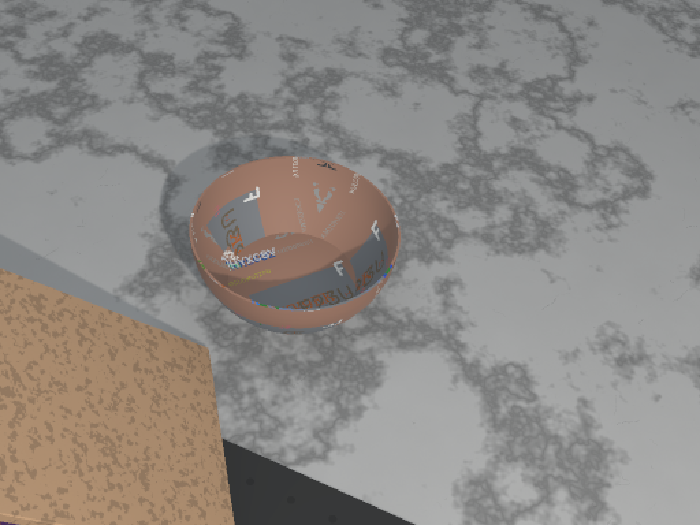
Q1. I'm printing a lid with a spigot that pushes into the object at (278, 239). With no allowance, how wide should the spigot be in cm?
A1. 10.9

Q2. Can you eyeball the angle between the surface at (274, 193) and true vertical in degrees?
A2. 24

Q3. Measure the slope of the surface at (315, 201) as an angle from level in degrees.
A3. 63

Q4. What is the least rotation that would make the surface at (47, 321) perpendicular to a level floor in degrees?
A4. 48

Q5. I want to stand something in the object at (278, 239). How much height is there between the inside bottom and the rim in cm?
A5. 4.3

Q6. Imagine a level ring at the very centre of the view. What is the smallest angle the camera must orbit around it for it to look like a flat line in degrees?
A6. 49

